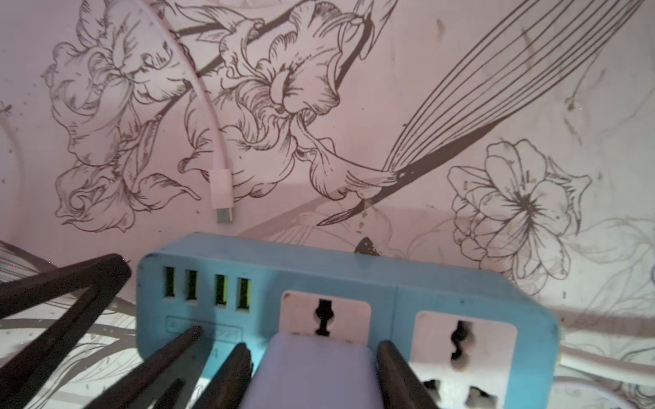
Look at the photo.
From the camera's viewpoint, the closer of the blue power strip at x=350, y=269 and the white laptop charger at x=310, y=398 is the white laptop charger.
The camera is separated from the spot at pixel x=109, y=242 by 138 millimetres.
The Euclidean distance from the spot at pixel x=109, y=242 to the white laptop charger at x=310, y=398 measures 134 millimetres.
With the spot at pixel x=155, y=356 set to zero depth, the spot at pixel x=382, y=235 sits at 43 millimetres.
The Euclidean distance from the spot at pixel x=554, y=149 to the blue power strip at x=350, y=269 measures 98 millimetres.
The range from the camera to the spot at pixel x=45, y=391 is 151 millimetres.
The camera is separated from the spot at pixel x=499, y=33 by 116 millimetres.
Between the spot at pixel x=554, y=149 and the spot at pixel x=403, y=403, the one more in the foreground is the spot at pixel x=403, y=403.
